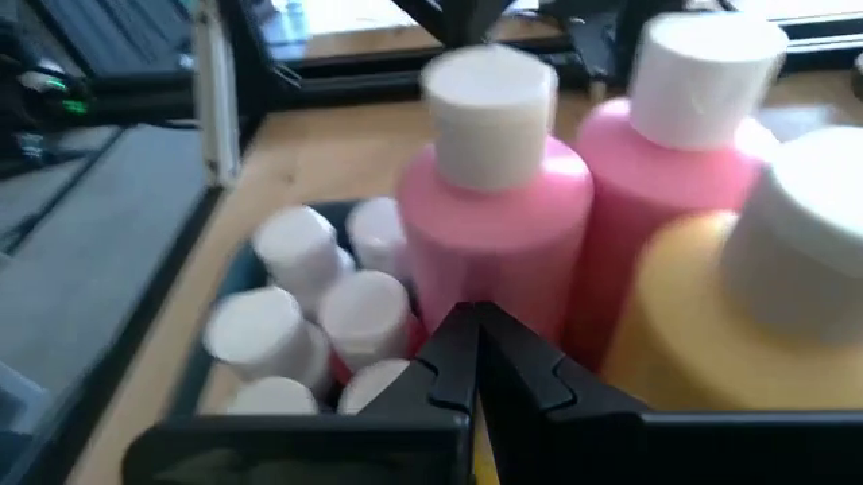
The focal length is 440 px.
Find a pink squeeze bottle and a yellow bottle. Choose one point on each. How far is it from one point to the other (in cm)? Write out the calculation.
Pink squeeze bottle: at (495, 193), depth ≈ 9.9 cm
Yellow bottle: at (738, 337), depth ≈ 7.4 cm
Gap in the image plane ≈ 4.7 cm
Depth gap = 9.9 - 7.4 = 2.5 cm
Straight-line distance = sqrt(gap in the image plane^2 + depth gap^2) = sqrt(4.7^2 + 2.5^2) = 5.3 cm
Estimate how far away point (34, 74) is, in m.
0.411
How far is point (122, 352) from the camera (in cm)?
25.0
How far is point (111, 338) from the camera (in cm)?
25.7
